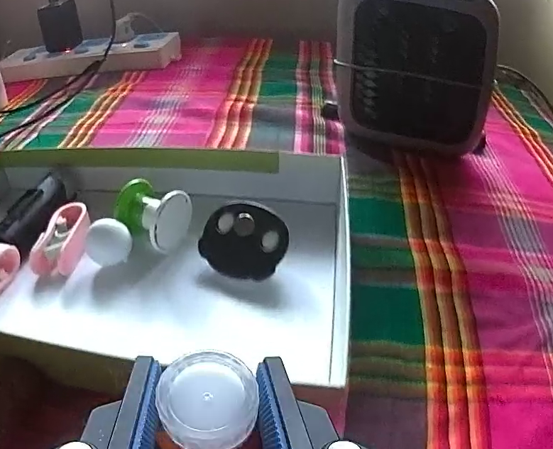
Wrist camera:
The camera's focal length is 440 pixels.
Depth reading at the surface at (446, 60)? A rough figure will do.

Approximately 27 cm.

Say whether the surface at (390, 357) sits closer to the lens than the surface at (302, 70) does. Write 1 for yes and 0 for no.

1

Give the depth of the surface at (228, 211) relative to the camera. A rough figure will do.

About 23 cm.

